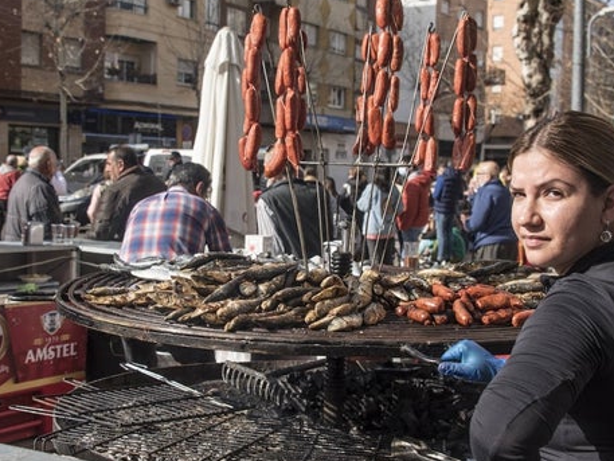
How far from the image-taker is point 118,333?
3.04 metres

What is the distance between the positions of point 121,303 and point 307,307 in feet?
2.66

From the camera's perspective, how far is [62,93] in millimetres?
30442

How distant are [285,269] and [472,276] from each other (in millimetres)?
1050

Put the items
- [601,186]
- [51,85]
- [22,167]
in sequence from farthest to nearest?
1. [51,85]
2. [22,167]
3. [601,186]

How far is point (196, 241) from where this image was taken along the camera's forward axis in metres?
5.75

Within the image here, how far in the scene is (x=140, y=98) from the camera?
35.8m

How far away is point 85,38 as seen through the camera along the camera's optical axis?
33.0m

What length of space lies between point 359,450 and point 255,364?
1610mm

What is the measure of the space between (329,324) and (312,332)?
0.25ft

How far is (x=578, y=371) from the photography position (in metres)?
1.56

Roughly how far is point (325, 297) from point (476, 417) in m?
1.75

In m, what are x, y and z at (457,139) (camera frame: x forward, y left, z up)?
(4.71, -0.90, 0.54)

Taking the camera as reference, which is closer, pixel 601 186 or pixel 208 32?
pixel 601 186

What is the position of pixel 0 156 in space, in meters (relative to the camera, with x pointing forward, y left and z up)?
(31.12, 11.82, 2.85)

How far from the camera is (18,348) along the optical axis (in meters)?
5.76

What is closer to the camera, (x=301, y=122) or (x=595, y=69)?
(x=301, y=122)

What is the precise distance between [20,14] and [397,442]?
31849mm

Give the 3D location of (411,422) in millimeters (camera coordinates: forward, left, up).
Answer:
(3615, -480, -880)

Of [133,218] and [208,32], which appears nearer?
[133,218]

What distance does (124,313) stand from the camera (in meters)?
3.25

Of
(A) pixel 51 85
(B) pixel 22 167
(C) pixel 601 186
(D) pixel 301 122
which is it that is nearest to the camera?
(C) pixel 601 186

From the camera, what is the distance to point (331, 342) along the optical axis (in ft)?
9.28
